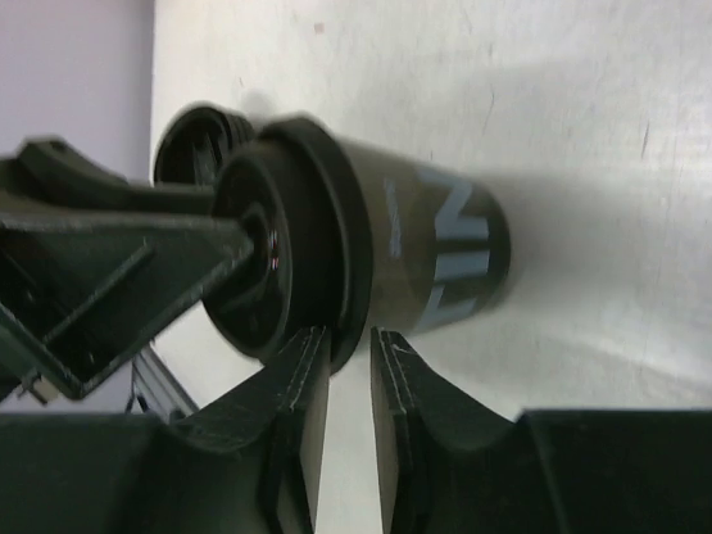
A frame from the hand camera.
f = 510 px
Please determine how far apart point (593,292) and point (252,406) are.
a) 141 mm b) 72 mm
a
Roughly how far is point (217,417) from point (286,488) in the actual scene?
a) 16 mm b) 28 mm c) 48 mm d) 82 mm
a
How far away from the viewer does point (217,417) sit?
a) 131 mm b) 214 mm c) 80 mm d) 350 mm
c
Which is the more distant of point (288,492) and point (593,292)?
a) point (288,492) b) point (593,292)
b
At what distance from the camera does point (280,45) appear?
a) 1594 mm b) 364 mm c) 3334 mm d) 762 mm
b
